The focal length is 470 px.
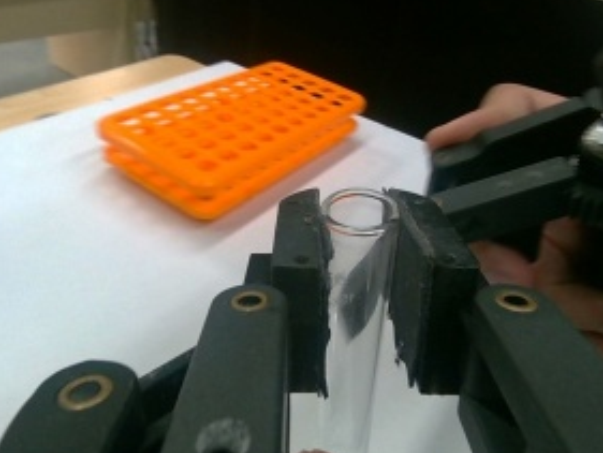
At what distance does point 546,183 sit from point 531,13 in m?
0.900

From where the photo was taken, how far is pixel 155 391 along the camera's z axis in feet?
0.230

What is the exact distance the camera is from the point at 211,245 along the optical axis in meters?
0.348

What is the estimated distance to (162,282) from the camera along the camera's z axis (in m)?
0.313

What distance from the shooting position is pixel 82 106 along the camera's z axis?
527mm

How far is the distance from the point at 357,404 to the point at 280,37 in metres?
1.321

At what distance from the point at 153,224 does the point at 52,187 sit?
0.304 ft

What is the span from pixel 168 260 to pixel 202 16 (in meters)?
1.240

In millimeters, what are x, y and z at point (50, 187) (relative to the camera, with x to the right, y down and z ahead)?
(-201, -31, 373)

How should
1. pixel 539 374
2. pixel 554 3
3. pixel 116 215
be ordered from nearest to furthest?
pixel 539 374 → pixel 116 215 → pixel 554 3

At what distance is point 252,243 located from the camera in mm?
355

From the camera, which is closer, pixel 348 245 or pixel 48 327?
pixel 348 245

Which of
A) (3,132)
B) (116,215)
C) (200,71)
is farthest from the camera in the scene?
(200,71)

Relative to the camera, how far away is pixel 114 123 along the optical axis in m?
0.370

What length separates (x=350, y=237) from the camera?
9.2cm

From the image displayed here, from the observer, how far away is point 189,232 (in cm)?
35.5

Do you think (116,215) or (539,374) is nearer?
(539,374)

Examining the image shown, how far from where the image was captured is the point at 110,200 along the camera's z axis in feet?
1.218

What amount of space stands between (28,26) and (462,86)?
1.370 meters

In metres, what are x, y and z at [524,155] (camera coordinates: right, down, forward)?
(0.082, -0.026, 0.170)

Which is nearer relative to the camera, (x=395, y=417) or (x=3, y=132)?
(x=395, y=417)

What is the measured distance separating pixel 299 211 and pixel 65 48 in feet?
7.482

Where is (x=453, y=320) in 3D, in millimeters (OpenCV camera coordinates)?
(27, 16, 81)
